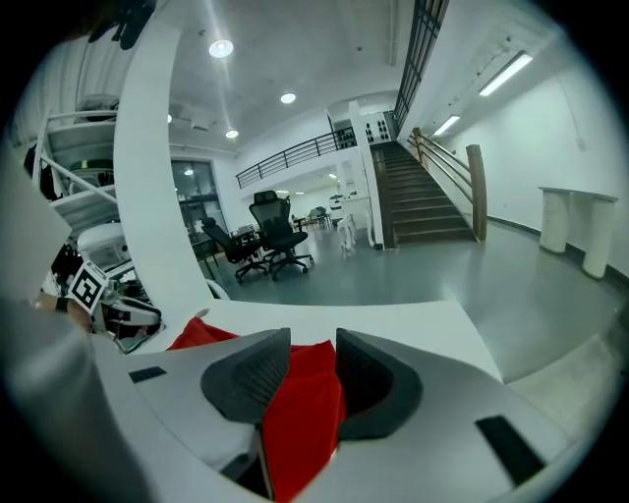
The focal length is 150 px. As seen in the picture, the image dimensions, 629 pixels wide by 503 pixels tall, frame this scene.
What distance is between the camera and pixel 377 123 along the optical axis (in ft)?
16.526

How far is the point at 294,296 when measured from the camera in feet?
4.653

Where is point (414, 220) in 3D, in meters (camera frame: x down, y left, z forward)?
(-0.544, -1.521, 1.982)

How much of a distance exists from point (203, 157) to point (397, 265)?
300.08 inches

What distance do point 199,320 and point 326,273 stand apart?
1.497 metres

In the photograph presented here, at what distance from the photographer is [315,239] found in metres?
3.650

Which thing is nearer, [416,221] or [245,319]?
[245,319]

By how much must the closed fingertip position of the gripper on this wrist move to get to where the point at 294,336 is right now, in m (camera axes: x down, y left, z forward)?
(0.112, 0.034, 0.176)

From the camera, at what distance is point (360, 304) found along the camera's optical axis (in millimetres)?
1096

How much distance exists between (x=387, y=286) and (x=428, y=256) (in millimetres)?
755

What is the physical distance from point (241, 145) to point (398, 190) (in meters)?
6.959

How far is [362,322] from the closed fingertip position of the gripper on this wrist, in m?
0.215

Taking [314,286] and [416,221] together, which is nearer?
[314,286]

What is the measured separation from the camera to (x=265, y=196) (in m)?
1.984

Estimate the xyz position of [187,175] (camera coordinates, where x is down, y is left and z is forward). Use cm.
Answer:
(-322.5, 505.0, 440.5)

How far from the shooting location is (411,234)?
1891 mm

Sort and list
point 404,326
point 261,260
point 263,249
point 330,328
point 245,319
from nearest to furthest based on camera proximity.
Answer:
point 404,326, point 330,328, point 245,319, point 263,249, point 261,260

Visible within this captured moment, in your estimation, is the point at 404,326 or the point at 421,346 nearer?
the point at 421,346

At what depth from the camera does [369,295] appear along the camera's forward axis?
3.833ft

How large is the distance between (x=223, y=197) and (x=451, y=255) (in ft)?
24.453

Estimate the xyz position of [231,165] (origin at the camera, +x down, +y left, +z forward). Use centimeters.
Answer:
(-426.8, 388.5, 582.2)

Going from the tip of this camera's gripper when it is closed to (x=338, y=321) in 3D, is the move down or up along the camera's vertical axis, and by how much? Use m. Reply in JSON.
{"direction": "down", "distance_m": 0.085}

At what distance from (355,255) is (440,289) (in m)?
1.188

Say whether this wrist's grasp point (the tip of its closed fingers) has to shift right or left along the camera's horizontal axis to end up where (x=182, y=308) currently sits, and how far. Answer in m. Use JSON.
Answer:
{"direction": "left", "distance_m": 0.577}

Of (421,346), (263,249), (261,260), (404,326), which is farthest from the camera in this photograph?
(261,260)

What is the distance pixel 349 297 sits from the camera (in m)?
1.207

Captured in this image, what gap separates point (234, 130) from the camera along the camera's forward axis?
4460mm
